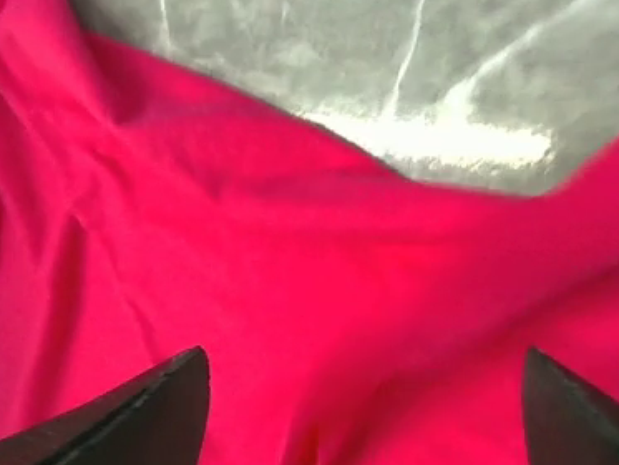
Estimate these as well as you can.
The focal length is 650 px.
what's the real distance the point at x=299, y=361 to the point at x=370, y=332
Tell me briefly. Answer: About 42 millimetres apart.
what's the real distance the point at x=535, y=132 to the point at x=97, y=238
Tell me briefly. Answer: About 233 millimetres apart.
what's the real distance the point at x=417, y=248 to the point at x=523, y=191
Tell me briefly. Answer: About 46 millimetres apart.
